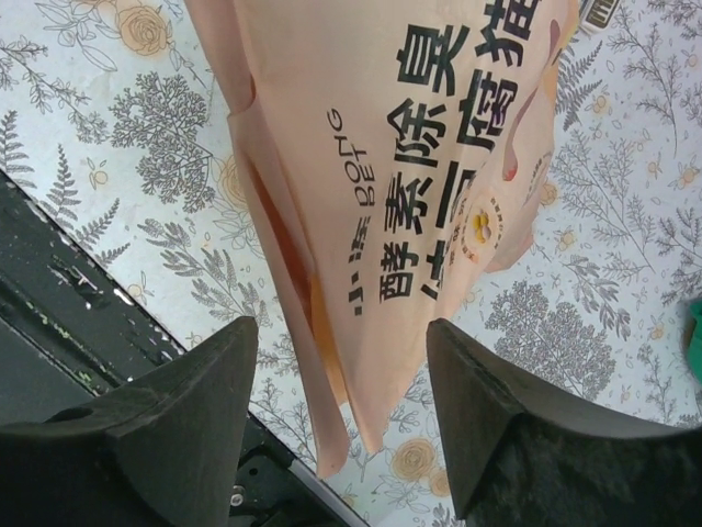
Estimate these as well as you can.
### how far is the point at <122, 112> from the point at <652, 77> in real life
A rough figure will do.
398 millimeters

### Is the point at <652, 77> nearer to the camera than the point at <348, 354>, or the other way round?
The point at <348, 354>

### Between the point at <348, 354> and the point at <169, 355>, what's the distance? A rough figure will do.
180 millimeters

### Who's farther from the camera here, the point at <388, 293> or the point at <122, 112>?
The point at <122, 112>

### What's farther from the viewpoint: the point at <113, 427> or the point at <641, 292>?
The point at <641, 292>

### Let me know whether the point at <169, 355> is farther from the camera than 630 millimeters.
No

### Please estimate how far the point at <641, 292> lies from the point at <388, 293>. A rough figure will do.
343 millimeters

